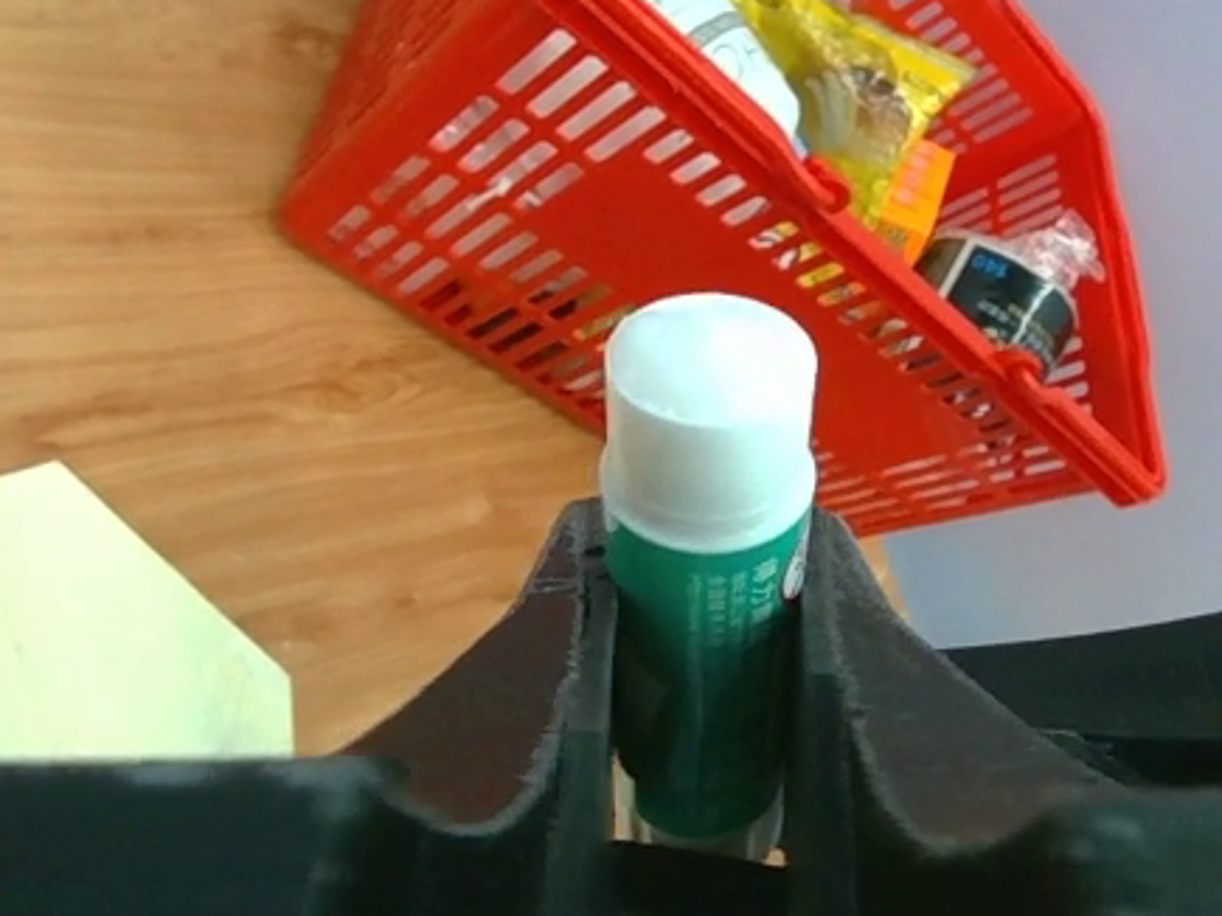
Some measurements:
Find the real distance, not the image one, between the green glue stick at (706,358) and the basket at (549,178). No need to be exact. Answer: around 16 inches
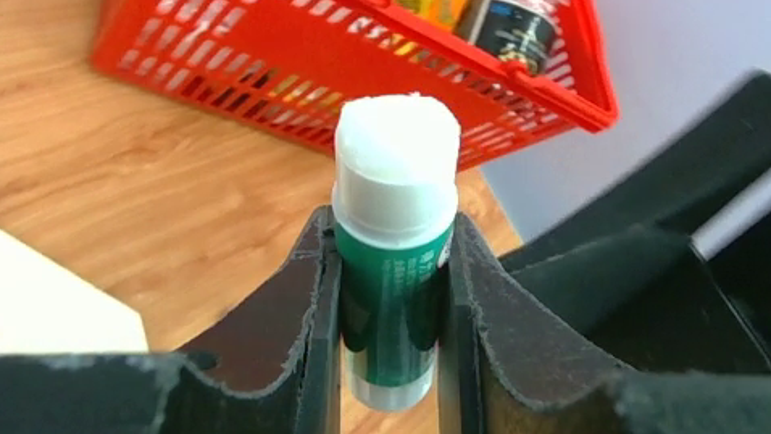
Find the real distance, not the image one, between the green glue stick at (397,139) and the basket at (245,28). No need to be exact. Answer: around 18 inches
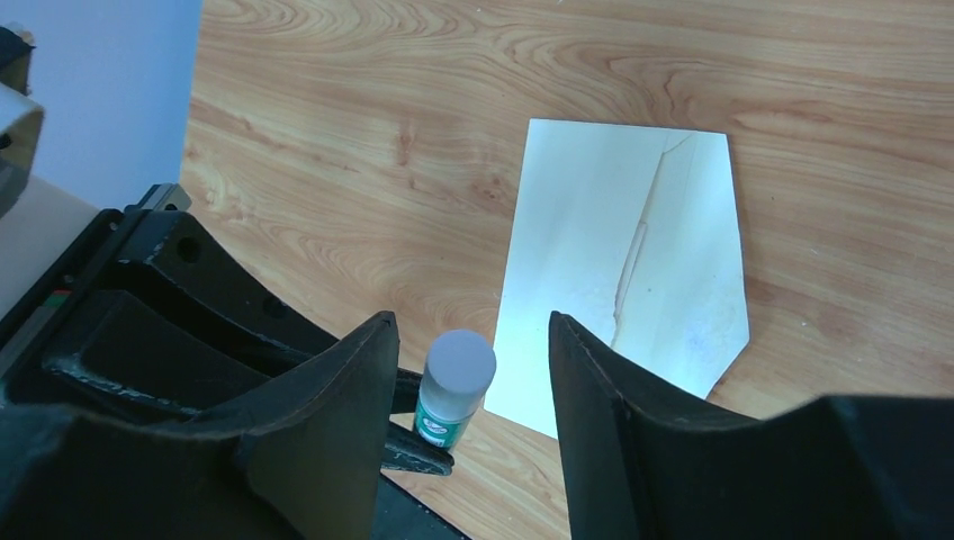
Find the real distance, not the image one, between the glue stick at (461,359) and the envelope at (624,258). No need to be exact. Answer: around 8 inches
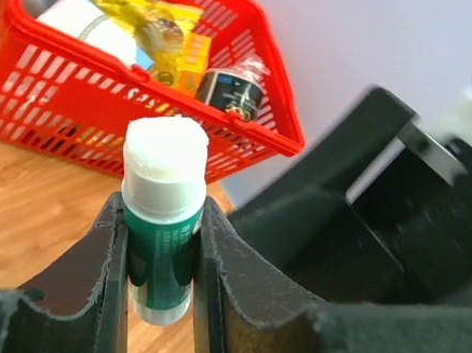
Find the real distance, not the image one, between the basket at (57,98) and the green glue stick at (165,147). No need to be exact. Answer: around 19 inches
